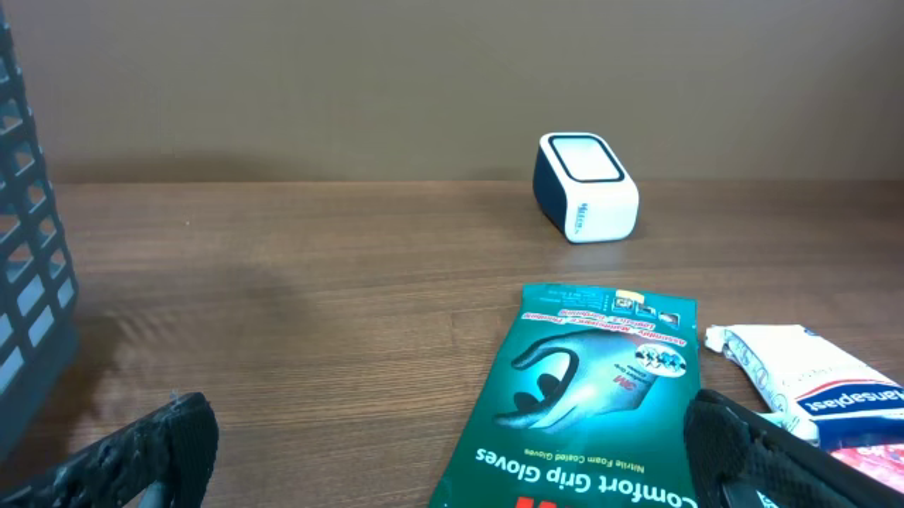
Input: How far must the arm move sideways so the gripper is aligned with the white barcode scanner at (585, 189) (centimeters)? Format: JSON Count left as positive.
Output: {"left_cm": -13.8}
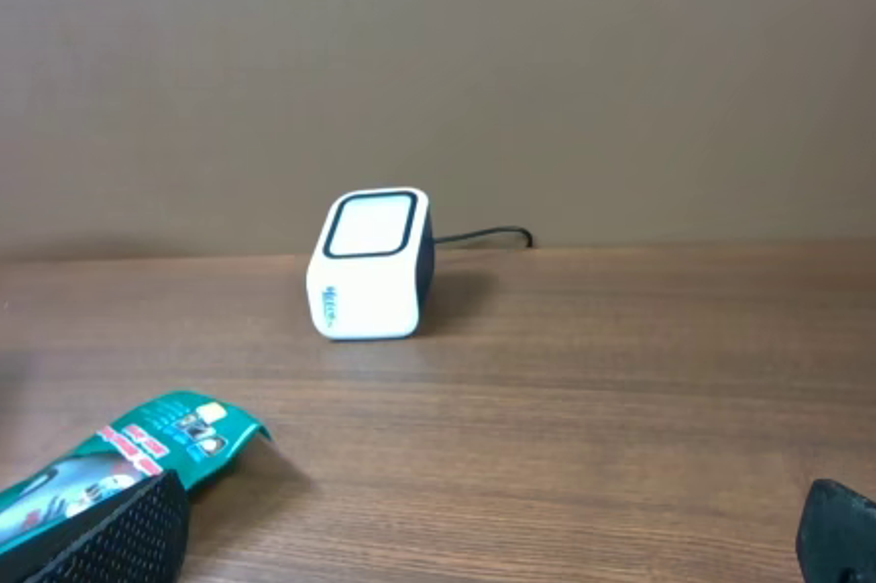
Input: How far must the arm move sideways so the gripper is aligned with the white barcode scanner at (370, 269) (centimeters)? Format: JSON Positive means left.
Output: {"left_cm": 9.8}
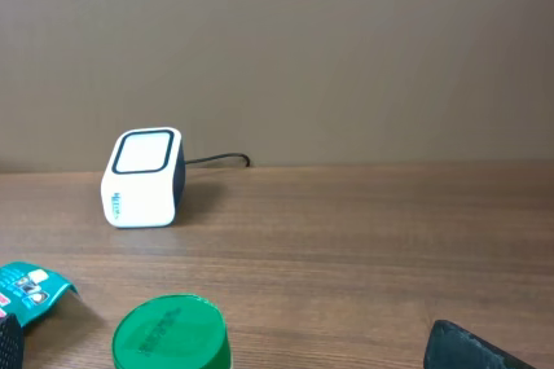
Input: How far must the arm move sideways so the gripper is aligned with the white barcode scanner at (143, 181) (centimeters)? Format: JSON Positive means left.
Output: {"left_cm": 9.8}
